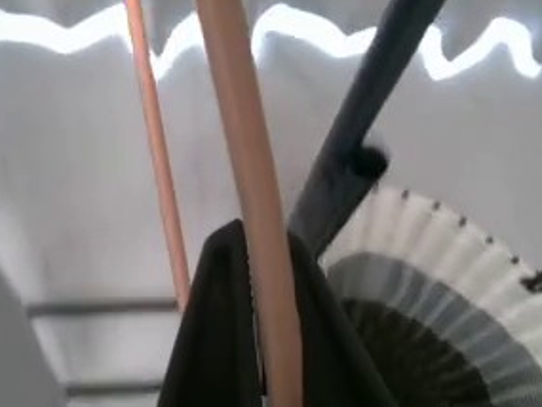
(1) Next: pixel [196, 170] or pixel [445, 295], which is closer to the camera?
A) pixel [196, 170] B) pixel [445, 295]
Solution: B) pixel [445, 295]
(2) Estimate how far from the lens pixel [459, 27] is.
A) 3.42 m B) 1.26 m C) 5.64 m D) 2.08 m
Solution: B) 1.26 m
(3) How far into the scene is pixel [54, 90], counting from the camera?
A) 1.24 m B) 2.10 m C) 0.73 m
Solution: A) 1.24 m
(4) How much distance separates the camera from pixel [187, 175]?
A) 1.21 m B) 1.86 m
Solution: A) 1.21 m
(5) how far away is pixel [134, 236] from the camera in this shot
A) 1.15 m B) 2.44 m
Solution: A) 1.15 m
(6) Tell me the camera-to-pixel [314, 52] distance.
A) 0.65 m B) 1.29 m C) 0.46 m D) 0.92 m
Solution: B) 1.29 m
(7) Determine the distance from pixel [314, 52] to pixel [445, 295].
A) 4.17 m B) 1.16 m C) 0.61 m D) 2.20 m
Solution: C) 0.61 m
